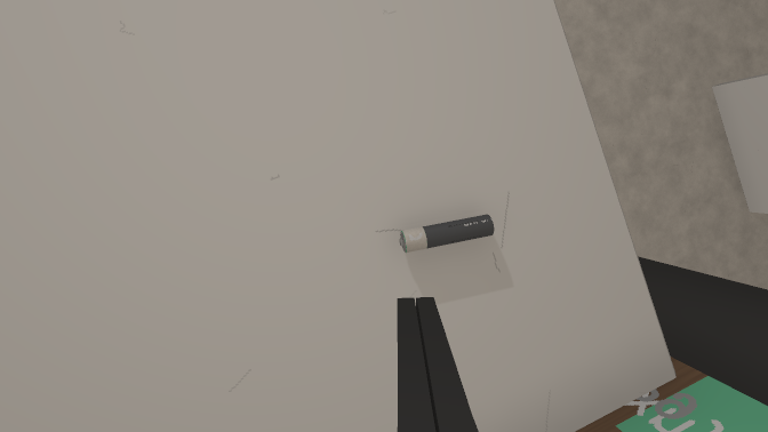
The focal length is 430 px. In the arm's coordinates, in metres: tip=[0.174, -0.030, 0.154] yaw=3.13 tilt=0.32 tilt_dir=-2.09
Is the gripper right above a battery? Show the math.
Battery: pixel (446, 233)
Spot straight below the gripper: (378, 261)
Offset right in the image ≈ 0.030 m
Offset up in the image ≈ 0.012 m
Image right, in the arm's axes = (cos(yaw), sin(yaw)) = (cos(3.13), sin(3.13)) = (-1.000, 0.012)
Image up, in the arm's axes = (-sin(yaw), cos(yaw)) = (-0.012, -1.000)
Move = offset right × image right + offset up × image up = 0.030 × (-1.000, 0.012) + 0.012 × (-0.012, -1.000) = (-0.030, -0.012) m
New position = tip + move = (0.174, -0.030) + (-0.030, -0.012) = (0.144, -0.042) m
Distance to move = √((-0.030)² + (-0.012)²) = 0.032 m
Lined up (within 0.02 m)? 0.032 ≥ 0.02, so no
